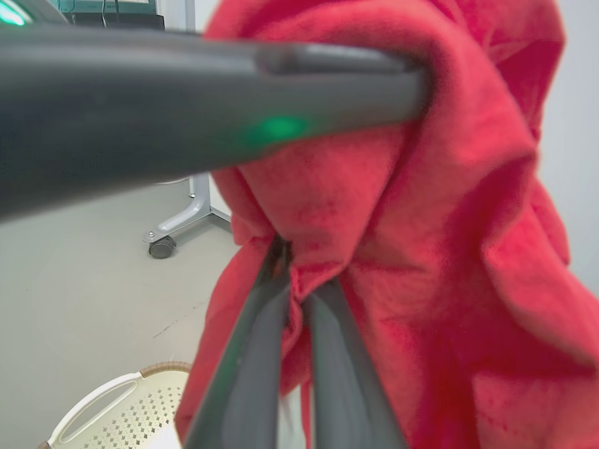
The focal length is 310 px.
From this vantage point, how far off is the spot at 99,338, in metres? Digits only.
0.58
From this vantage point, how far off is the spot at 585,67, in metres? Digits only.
0.35
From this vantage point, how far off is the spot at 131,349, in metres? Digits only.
0.57
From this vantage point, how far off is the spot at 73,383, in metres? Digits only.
0.51
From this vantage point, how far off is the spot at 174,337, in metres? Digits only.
0.60
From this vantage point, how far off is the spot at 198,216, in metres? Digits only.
0.88
